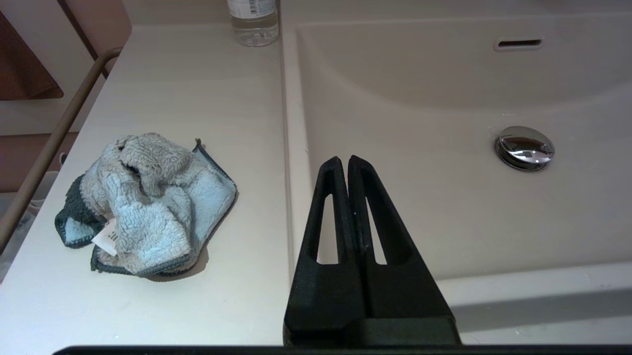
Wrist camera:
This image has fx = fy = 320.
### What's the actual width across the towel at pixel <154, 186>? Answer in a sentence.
For the towel at pixel <154, 186>, the width is 0.144 metres.

